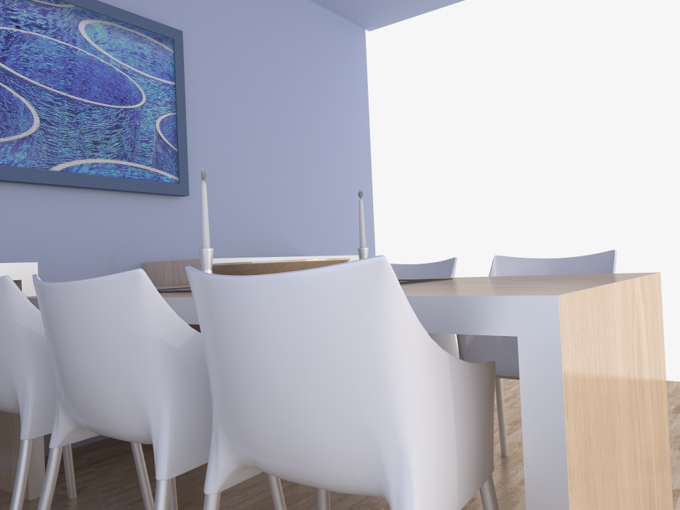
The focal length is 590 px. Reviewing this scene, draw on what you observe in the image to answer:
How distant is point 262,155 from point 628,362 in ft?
9.35

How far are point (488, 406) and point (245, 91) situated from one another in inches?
119

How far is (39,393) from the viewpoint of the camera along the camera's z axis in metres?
1.56

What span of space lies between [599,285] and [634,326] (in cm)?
30

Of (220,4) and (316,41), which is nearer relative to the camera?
(220,4)

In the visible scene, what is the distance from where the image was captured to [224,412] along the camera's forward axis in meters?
1.05

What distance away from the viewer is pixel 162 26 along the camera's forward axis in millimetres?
3105

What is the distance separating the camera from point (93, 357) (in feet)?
4.05

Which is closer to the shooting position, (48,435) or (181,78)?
(48,435)

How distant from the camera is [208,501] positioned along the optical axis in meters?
1.10

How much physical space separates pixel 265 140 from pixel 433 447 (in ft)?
10.3

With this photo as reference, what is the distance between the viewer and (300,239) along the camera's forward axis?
4037 mm

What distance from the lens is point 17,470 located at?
1.51m

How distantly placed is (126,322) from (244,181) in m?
2.51

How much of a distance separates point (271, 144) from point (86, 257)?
150cm

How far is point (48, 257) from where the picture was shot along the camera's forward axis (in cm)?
264

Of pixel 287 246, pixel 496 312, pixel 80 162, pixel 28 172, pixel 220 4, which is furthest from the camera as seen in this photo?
pixel 287 246

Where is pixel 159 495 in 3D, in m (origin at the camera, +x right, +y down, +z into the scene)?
(-0.36, 0.48, 1.18)

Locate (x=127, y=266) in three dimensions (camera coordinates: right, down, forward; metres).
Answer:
(-1.07, 0.06, 2.95)

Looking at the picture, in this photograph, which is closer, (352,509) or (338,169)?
(352,509)

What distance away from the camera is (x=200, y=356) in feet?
4.17

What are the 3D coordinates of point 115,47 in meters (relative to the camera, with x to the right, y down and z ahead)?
(-1.10, -1.01, 2.88)

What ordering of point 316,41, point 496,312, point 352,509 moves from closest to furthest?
point 496,312 → point 352,509 → point 316,41
